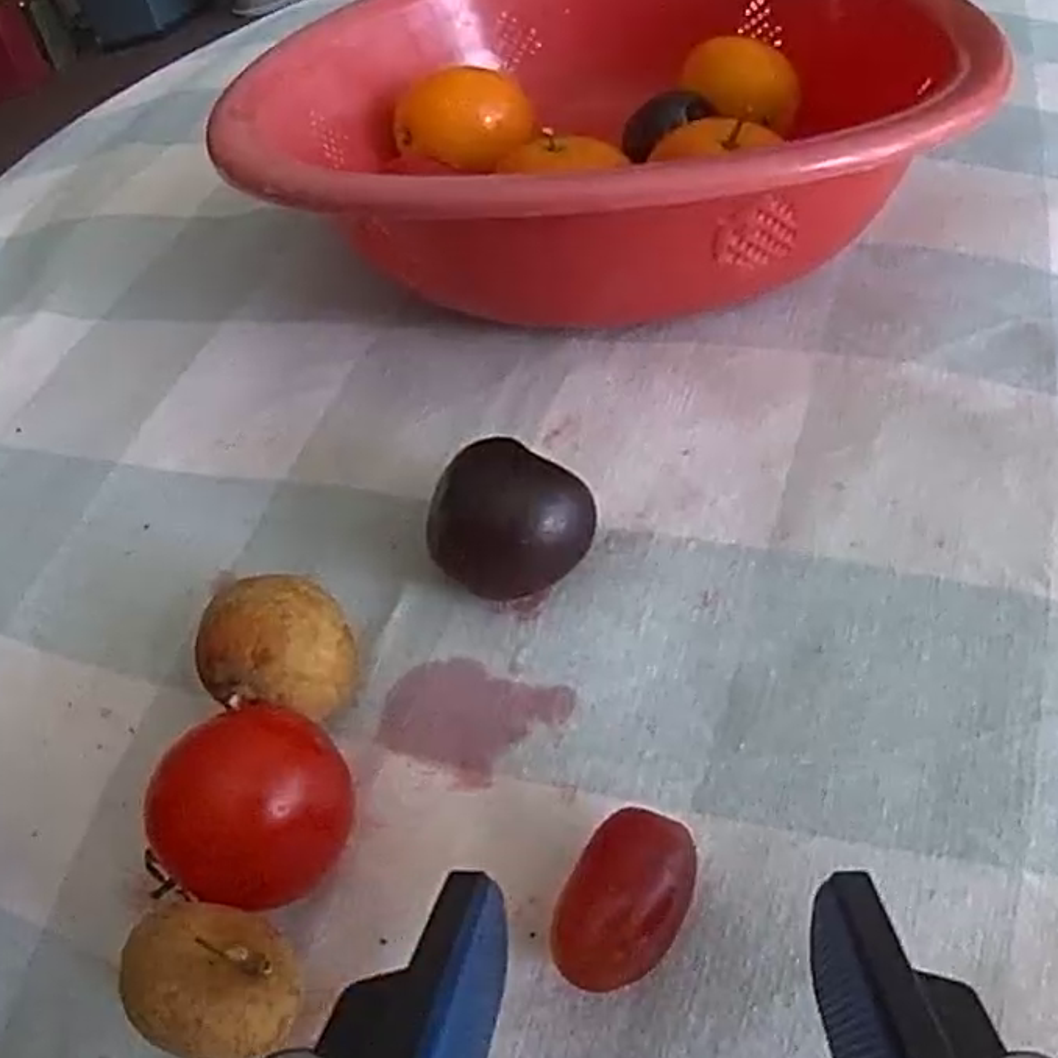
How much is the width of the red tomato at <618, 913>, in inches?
0.7 inches

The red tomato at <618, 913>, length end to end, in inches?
1.1 inches

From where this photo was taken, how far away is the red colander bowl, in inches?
10.4 inches

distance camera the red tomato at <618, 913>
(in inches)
5.0 inches

